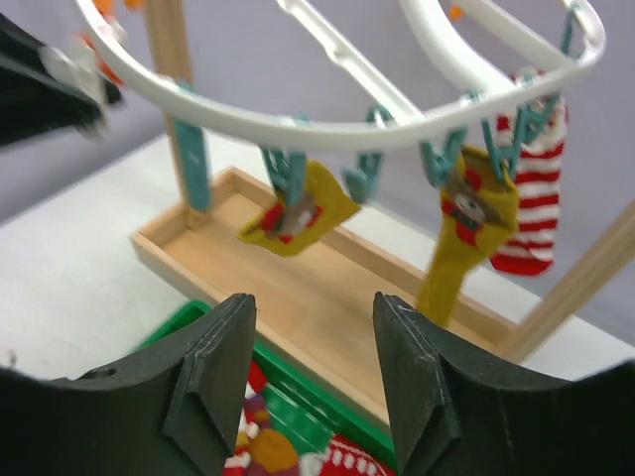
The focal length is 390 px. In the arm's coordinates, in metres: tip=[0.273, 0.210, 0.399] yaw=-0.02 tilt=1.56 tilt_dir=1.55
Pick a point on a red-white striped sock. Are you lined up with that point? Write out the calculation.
Red-white striped sock: at (526, 255)
Going straight down, the gripper lands at: (282, 462)
Error right in the picture ≈ 0.211 m
Error up in the picture ≈ 0.135 m
Picture right, in the arm's axes = (cos(yaw), sin(yaw)) = (cos(-0.02), sin(-0.02)) = (1.000, -0.020)
Picture up, in the arm's axes = (-sin(yaw), cos(yaw)) = (0.020, 1.000)
Move = error right × picture right + error up × picture up = 0.211 × (1.000, -0.020) + 0.135 × (0.020, 1.000) = (0.214, 0.131) m
Target = tip + move = (0.273, 0.210) + (0.214, 0.131) = (0.487, 0.341) m
Distance to move = √(0.214² + 0.131²) = 0.251 m
Lined up (within 0.02 m)? 0.251 ≥ 0.02, so no
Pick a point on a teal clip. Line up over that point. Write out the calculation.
Teal clip: at (190, 141)
Going straight down, the gripper lands at: (282, 462)
Error right in the picture ≈ -0.066 m
Error up in the picture ≈ 0.099 m
Picture right, in the arm's axes = (cos(yaw), sin(yaw)) = (cos(-0.02), sin(-0.02)) = (1.000, -0.020)
Picture up, in the arm's axes = (-sin(yaw), cos(yaw)) = (0.020, 1.000)
Move = error right × picture right + error up × picture up = -0.066 × (1.000, -0.020) + 0.099 × (0.020, 1.000) = (-0.064, 0.100) m
Target = tip + move = (0.273, 0.210) + (-0.064, 0.100) = (0.209, 0.310) m
Distance to move = √((-0.064)² + 0.100²) = 0.119 m
Lined up before moving (within 0.02 m)? 0.119 ≥ 0.02, so no
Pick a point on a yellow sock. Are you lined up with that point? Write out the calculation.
Yellow sock: at (468, 215)
Going straight down, the gripper lands at: (282, 462)
Error right in the picture ≈ 0.145 m
Error up in the picture ≈ 0.147 m
Picture right, in the arm's axes = (cos(yaw), sin(yaw)) = (cos(-0.02), sin(-0.02)) = (1.000, -0.020)
Picture up, in the arm's axes = (-sin(yaw), cos(yaw)) = (0.020, 1.000)
Move = error right × picture right + error up × picture up = 0.145 × (1.000, -0.020) + 0.147 × (0.020, 1.000) = (0.148, 0.144) m
Target = tip + move = (0.273, 0.210) + (0.148, 0.144) = (0.421, 0.354) m
Distance to move = √(0.148² + 0.144²) = 0.206 m
Lined up (within 0.02 m)? 0.206 ≥ 0.02, so no
